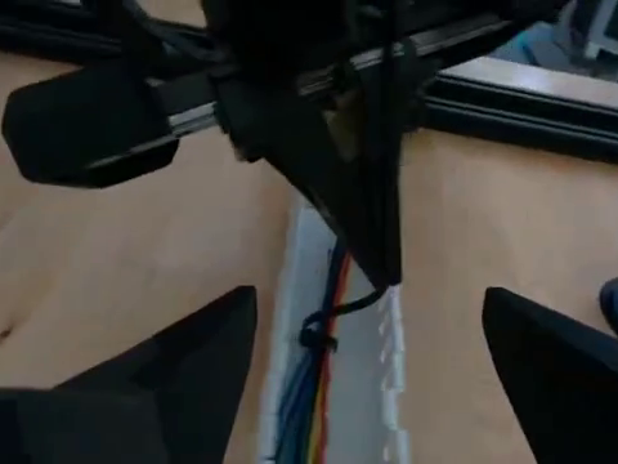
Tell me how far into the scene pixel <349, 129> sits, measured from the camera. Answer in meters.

0.154 meters

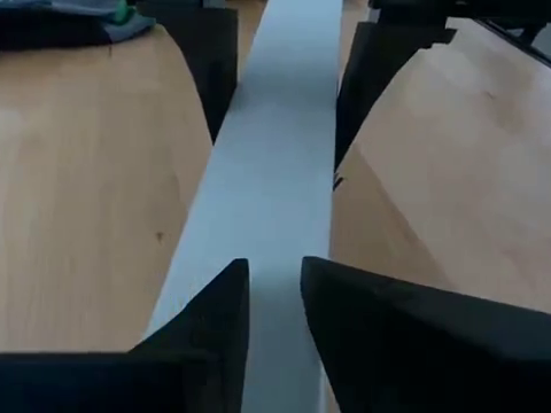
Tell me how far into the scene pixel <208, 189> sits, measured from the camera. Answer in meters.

0.140 meters

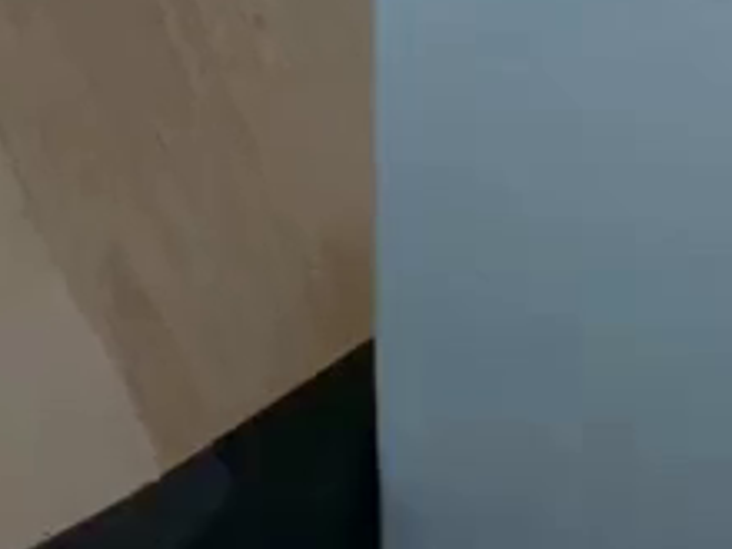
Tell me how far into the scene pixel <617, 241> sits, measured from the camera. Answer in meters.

0.080 meters

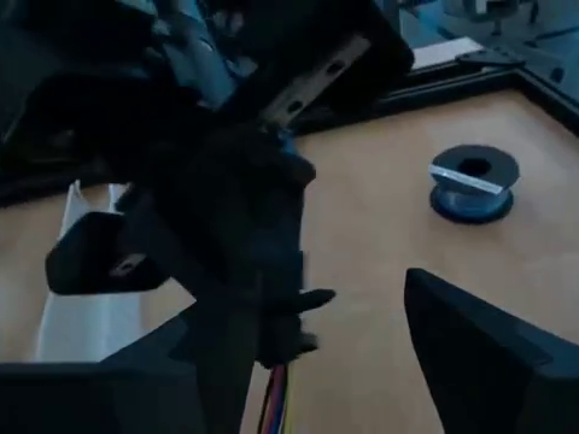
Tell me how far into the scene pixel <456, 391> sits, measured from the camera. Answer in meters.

0.077 meters

